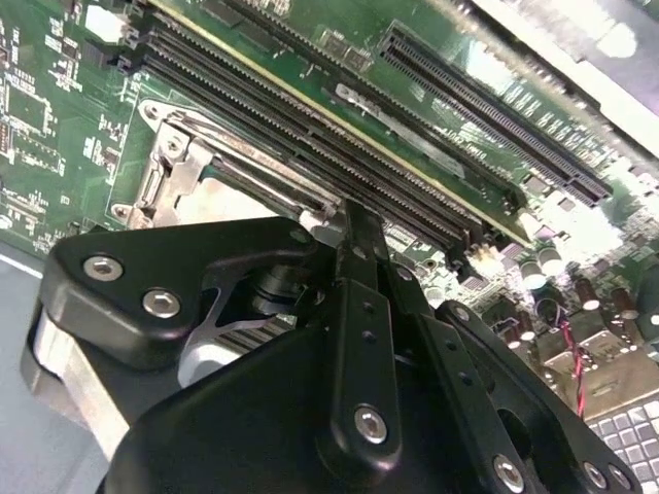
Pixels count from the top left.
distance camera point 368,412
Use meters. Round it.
About 0.07 m from the camera.

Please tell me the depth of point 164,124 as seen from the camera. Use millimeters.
It's 150 mm away.

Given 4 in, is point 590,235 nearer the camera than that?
no

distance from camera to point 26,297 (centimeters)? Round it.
That's 21 cm.

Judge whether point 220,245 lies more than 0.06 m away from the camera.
yes

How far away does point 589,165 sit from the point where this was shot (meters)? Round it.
It's about 0.14 m away.

